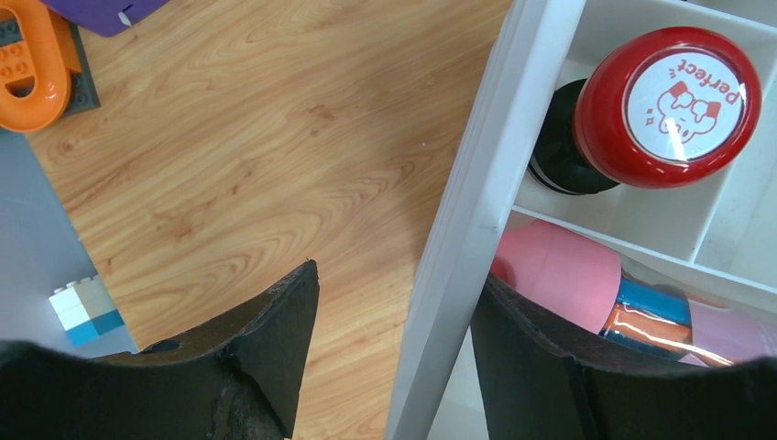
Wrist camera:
- Which way would a fan aimed from the pink cap at (559,268) at the purple stapler at (106,22) push the air, right or left as seen by the camera?
A. right B. left
- B. left
- If the robot pushed the purple stapler at (106,22) sideways toward the pink cap at (559,268), would it push to the left or right, as seen by the camera?
A. right B. left
- A. right
- If the two objects were actually the same size, which would look smaller in the image, the pink cap at (559,268) or the purple stapler at (106,22)?
A. the pink cap B. the purple stapler
- B. the purple stapler
- Moving straight from the camera at a steady speed, which of the purple stapler at (106,22) or the pink cap at (559,268) would be reached later?
A. the purple stapler B. the pink cap
- A. the purple stapler
